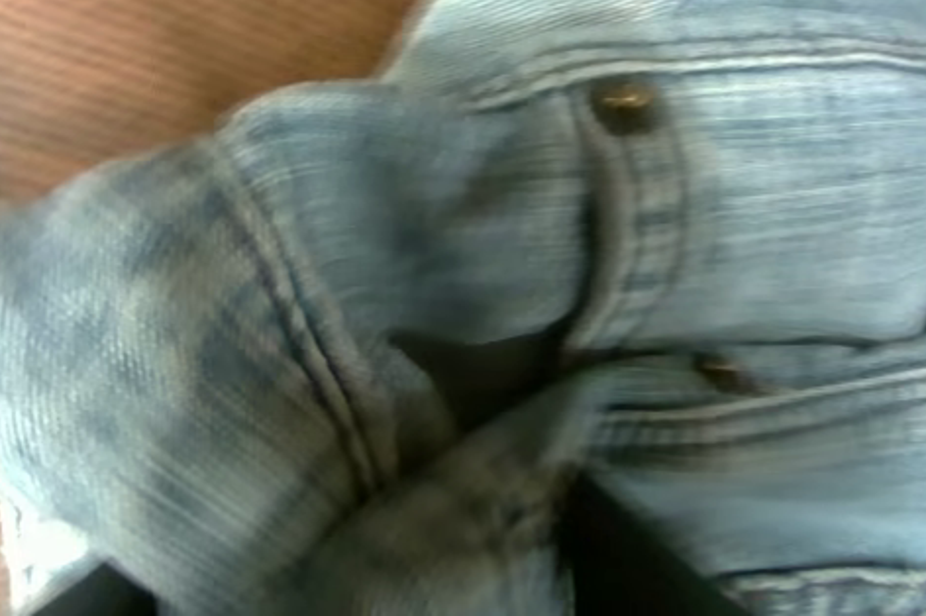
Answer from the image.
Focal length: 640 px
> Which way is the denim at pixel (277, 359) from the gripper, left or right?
That's left.
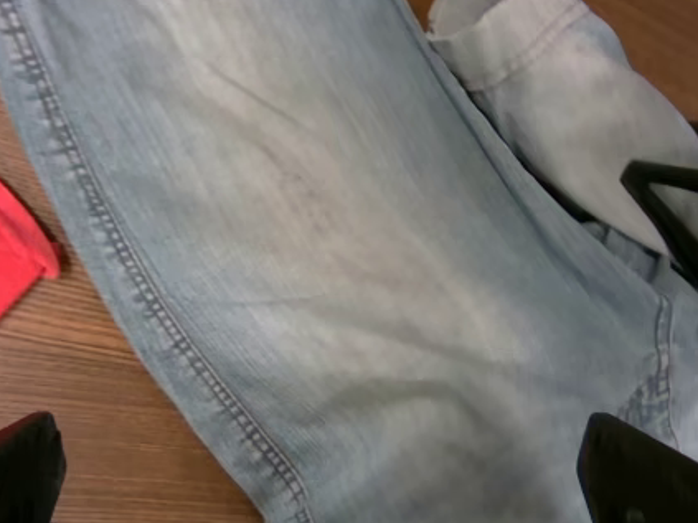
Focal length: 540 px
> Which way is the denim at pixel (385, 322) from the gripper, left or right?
That's right.
